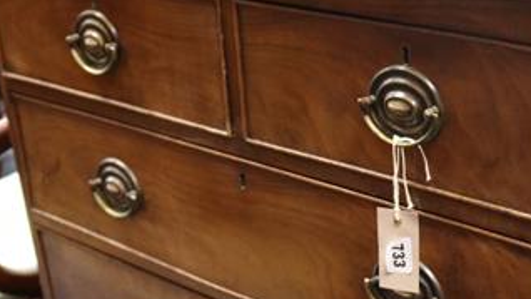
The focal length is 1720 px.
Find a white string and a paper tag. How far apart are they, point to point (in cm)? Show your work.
White string: at (403, 172), depth ≈ 174.3 cm
Paper tag: at (398, 251), depth ≈ 178.4 cm
Offset across the image ≈ 7.7 cm
Depth offset = 178.4 - 174.3 = 4.1 cm
Straight-line distance = √(offset across the image² + depth offset²) = √(7.7² + 4.1²) = 8.7 cm
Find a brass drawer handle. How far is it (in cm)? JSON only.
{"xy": [403, 106], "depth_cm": 169.7}
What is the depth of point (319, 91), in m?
1.778
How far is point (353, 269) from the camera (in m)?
1.857
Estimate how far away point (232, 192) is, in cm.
195.2
